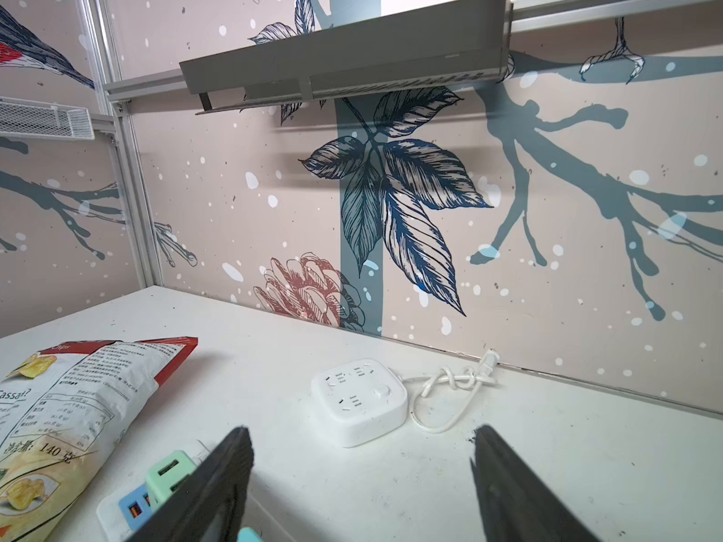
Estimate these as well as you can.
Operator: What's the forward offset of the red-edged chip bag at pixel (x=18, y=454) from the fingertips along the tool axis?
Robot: 9.8 cm ahead.
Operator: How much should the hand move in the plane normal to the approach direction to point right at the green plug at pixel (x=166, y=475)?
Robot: It's 13.1 cm to the left and 12.3 cm down.
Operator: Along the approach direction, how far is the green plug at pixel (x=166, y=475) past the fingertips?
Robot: It's 6.4 cm.
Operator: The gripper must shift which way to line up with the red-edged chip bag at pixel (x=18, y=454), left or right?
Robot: Left, I think.
